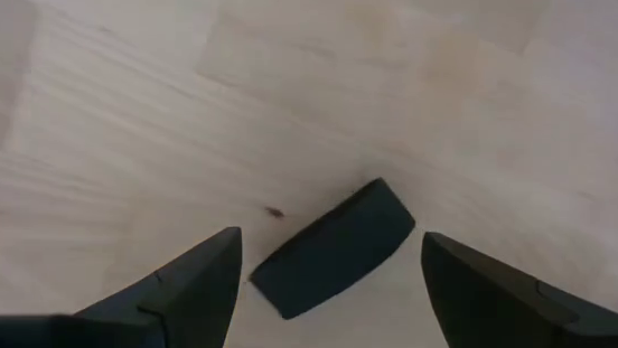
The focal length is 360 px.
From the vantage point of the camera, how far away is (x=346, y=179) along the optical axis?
129 mm

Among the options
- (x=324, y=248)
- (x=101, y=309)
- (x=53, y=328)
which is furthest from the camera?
(x=324, y=248)

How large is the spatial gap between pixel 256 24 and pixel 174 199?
0.217 ft

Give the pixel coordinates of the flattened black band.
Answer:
(333, 250)

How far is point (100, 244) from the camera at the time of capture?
0.416ft

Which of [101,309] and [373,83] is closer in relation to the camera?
[101,309]

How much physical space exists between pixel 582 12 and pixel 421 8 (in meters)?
0.057

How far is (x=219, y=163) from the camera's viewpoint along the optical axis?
126 millimetres

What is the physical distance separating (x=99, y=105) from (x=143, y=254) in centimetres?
5.4

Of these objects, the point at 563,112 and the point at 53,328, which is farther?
the point at 563,112

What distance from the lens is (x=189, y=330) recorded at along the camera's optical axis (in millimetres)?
66

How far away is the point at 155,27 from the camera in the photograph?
0.119m

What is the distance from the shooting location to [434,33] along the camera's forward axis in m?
0.125

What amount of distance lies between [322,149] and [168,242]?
64mm

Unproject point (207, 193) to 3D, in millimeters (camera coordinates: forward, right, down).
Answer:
(127, -36, 7)

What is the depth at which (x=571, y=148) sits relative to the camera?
0.133 m

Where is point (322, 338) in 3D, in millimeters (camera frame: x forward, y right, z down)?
(136, 5, 62)

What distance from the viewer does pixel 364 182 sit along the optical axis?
0.130 meters
